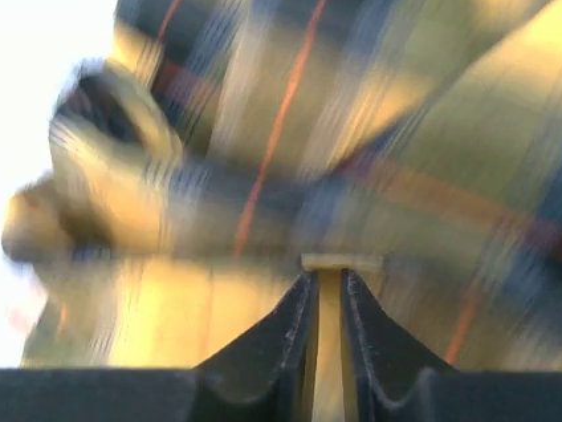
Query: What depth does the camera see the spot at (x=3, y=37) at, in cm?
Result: 29.1 centimetres
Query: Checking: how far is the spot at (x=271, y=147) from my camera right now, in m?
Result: 0.206 metres
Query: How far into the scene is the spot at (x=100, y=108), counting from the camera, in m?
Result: 0.208 metres
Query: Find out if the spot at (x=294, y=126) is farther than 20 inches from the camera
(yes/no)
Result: No
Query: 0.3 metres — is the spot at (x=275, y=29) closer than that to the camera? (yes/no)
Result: Yes
